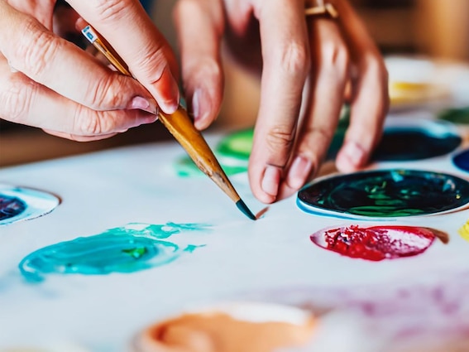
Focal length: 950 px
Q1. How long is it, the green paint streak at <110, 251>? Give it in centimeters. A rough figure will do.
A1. 7cm

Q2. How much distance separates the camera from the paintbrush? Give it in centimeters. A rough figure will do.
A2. 36cm

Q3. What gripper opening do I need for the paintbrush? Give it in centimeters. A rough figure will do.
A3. 1cm

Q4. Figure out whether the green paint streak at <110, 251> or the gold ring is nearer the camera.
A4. the green paint streak

